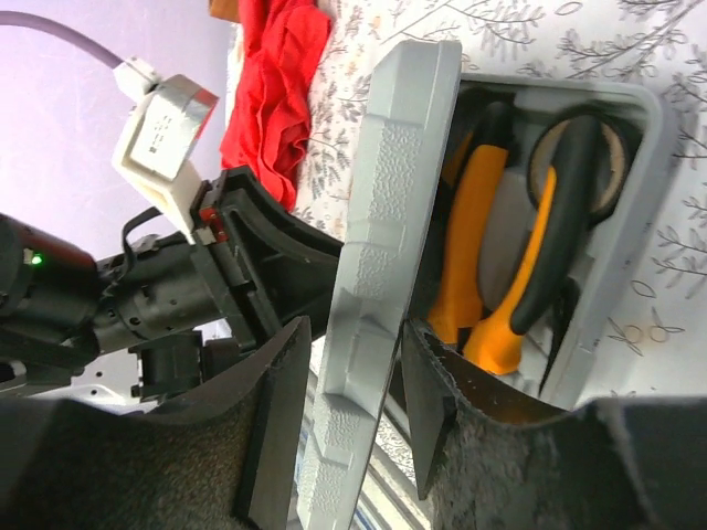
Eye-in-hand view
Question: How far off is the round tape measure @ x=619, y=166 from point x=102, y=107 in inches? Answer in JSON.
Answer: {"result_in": 29}

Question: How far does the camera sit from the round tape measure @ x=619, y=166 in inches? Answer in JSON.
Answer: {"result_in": 6}

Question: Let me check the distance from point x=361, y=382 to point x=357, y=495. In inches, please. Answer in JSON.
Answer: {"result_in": 2}

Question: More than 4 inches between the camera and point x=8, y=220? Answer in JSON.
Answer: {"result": true}

